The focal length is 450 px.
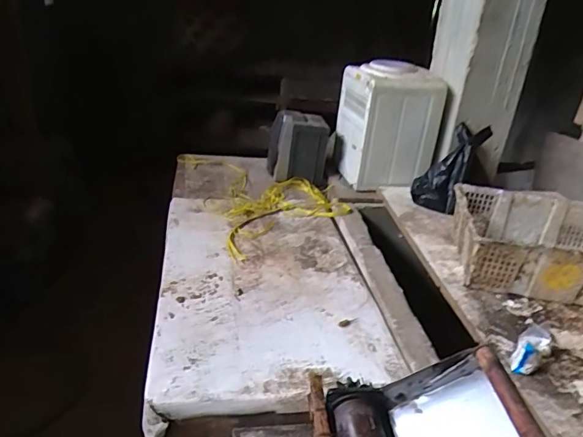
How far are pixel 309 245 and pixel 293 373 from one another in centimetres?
53.3

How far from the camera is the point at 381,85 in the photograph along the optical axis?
158.1cm

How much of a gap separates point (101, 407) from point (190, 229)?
58.6cm

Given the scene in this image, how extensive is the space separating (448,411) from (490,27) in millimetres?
1419

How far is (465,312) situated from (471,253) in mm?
152

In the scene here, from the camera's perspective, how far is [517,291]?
119.0 cm

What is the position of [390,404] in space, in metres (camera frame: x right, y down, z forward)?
(0.126, 0.237, 0.576)

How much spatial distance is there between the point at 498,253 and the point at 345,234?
0.513m

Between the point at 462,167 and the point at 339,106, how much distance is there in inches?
22.82

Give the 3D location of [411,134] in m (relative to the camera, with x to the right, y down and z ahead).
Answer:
(0.446, -0.311, 1.687)

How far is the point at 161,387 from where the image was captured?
870 mm

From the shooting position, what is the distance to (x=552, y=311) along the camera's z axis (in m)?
1.147

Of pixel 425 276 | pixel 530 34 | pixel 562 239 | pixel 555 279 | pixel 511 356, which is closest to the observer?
pixel 511 356

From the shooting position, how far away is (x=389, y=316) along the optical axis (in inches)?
43.68

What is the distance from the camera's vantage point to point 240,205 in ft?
5.220

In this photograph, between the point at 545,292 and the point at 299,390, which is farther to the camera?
the point at 545,292

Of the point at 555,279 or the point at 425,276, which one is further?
the point at 425,276

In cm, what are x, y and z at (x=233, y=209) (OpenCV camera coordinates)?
(-20.0, -3.1, 156.5)

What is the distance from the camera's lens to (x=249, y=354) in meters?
0.977

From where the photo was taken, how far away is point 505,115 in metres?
1.670

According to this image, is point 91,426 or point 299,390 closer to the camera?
point 299,390

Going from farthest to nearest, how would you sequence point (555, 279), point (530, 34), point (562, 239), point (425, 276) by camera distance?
point (530, 34), point (562, 239), point (425, 276), point (555, 279)

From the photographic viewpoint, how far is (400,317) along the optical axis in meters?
1.108
